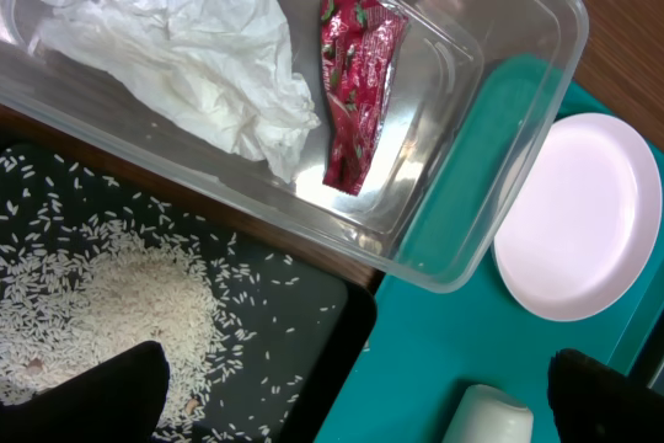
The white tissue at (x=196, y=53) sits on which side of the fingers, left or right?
Left.

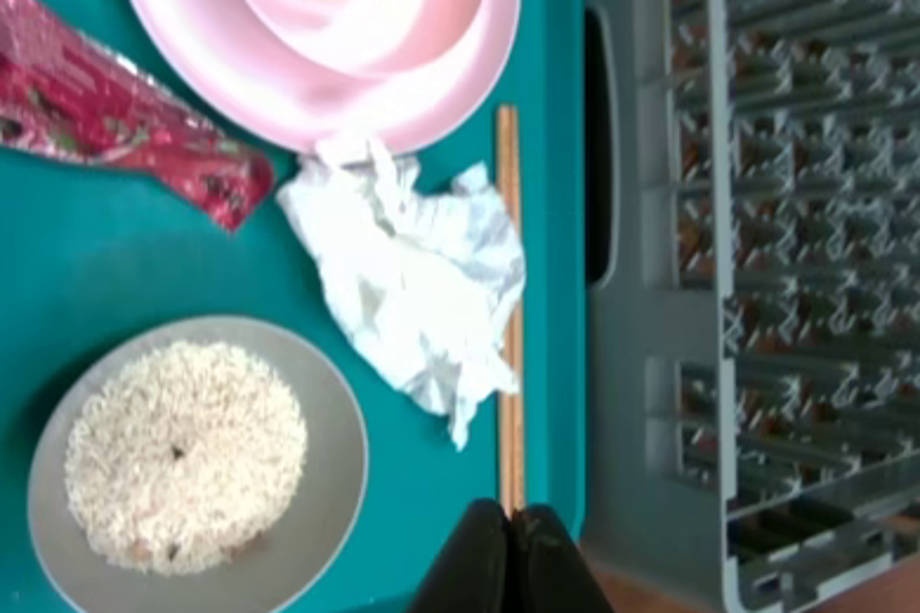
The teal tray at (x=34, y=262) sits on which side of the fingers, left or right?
Left.

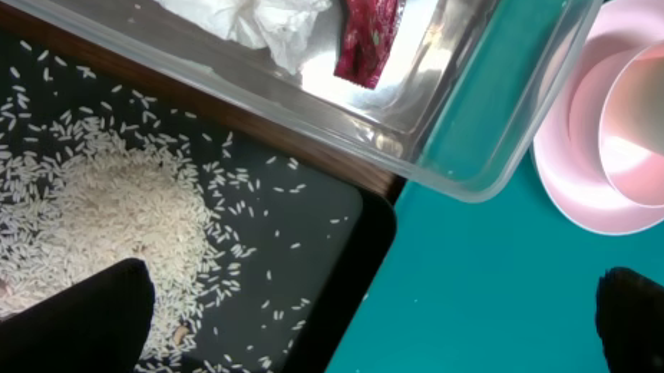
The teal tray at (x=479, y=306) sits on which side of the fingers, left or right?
Right.

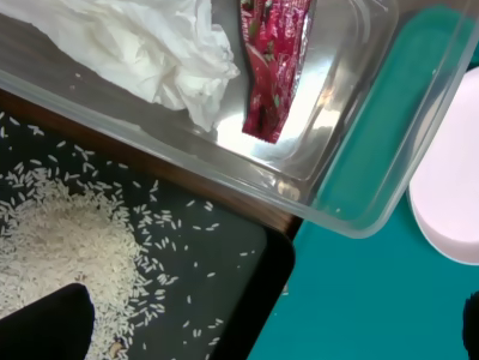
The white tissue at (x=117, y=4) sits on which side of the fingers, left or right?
Left.

